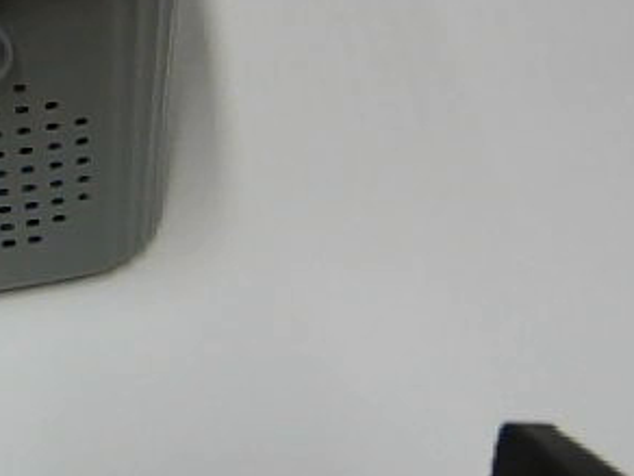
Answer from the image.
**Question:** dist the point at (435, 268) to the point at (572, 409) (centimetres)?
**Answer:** 8.2 centimetres or so.

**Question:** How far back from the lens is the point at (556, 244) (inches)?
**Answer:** Around 19.6 inches.

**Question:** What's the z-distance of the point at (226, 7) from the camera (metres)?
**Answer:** Roughly 0.584 metres from the viewpoint.

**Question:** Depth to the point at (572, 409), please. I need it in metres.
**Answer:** 0.442 metres, roughly.

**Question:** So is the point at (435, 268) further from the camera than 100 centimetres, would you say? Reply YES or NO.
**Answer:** NO

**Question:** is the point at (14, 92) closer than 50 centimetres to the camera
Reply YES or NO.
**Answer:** YES

